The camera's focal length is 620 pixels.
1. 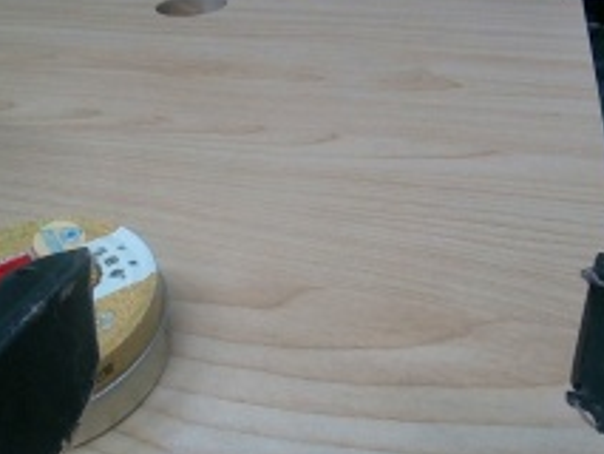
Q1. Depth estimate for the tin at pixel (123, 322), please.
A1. 5.8 in.

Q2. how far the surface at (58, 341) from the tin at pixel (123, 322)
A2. 2.6 in.

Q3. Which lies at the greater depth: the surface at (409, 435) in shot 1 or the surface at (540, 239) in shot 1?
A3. The surface at (540, 239) in shot 1.

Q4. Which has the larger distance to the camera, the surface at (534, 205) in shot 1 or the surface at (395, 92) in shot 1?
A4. The surface at (395, 92) in shot 1.

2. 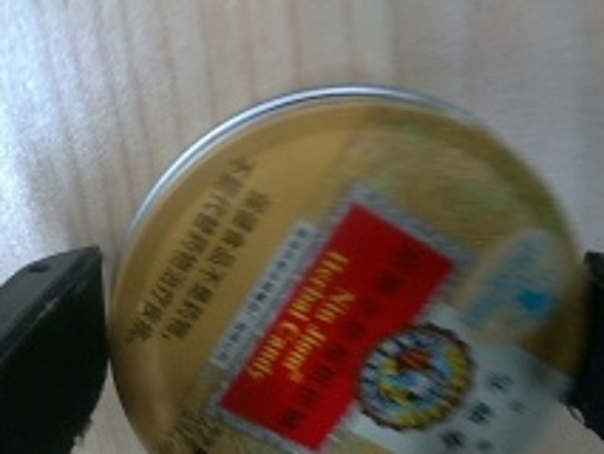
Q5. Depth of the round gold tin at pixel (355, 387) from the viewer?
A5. 3.6 in.

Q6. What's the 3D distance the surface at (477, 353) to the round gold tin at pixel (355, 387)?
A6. 0.7 in.

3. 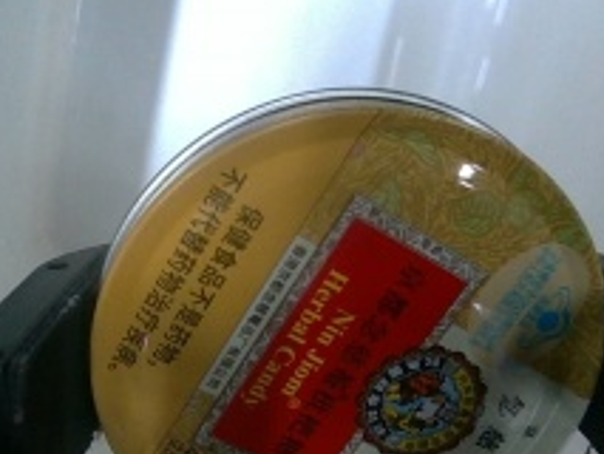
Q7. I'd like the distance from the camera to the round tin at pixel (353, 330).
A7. 3.1 in.

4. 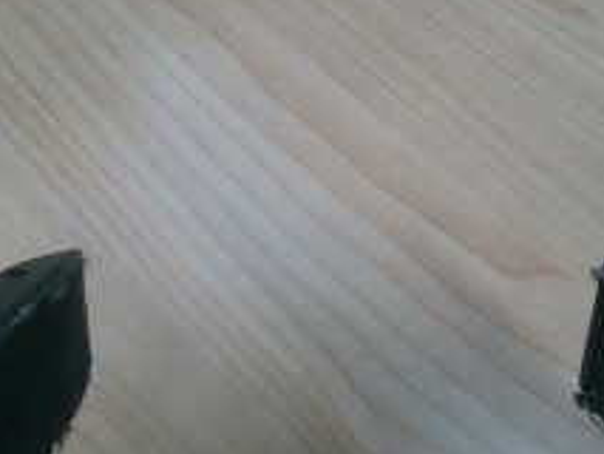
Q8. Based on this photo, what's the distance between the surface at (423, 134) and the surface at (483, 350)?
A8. 2.6 in.

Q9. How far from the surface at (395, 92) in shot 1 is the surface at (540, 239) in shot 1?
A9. 4.8 in.

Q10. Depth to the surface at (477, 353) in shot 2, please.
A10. 3.6 in.

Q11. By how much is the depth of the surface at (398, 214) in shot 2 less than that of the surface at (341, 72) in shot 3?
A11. 6.2 in.

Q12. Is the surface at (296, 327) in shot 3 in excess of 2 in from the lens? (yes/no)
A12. Yes.

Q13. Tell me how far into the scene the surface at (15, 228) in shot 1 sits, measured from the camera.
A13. 7.1 in.

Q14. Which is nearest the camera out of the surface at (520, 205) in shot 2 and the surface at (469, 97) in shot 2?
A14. The surface at (520, 205) in shot 2.

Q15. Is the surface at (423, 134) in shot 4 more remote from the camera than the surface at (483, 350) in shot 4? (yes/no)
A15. Yes.

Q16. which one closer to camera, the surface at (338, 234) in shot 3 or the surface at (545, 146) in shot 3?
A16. The surface at (338, 234) in shot 3.

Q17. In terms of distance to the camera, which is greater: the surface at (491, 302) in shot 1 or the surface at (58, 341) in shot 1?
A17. The surface at (491, 302) in shot 1.

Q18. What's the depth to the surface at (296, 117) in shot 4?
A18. 7.1 in.

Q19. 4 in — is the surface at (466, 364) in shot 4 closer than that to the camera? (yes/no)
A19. No.

